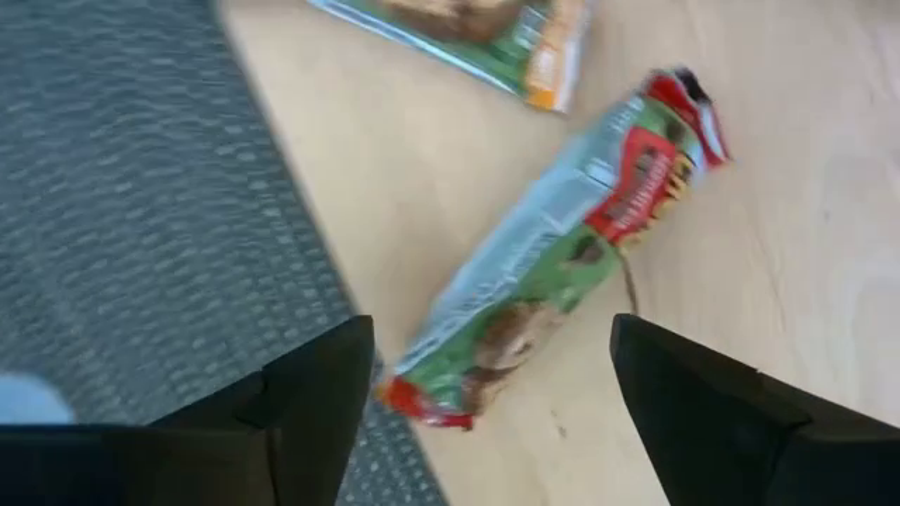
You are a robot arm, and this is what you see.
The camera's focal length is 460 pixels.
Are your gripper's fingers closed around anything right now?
No, they're open.

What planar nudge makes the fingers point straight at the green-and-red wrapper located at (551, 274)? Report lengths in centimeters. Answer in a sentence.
Getting the TCP in line with the green-and-red wrapper located at (551, 274) takes 1.8 centimetres to the right and 0.6 centimetres up.

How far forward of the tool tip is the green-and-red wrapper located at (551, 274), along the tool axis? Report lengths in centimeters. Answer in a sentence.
For the fingertips to be even with the green-and-red wrapper located at (551, 274), the arm must advance 2.4 centimetres.

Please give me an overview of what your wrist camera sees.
Your two dark gripper fingers reach in from the bottom over a pale wood-look surface, where a shiny green, red and silvery packet lies at an angle. Part of another colourful packet shows at the top edge. A dark grey textured surface fills the left side, with part of a light blue object in the lower left corner.

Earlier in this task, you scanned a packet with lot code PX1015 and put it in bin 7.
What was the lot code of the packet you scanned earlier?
The lot code was PX1015.

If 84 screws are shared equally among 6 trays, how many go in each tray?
Each tray gets 14 screws.

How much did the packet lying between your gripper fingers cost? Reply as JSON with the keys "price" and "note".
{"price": null, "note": "The price can't be told from this photo."}

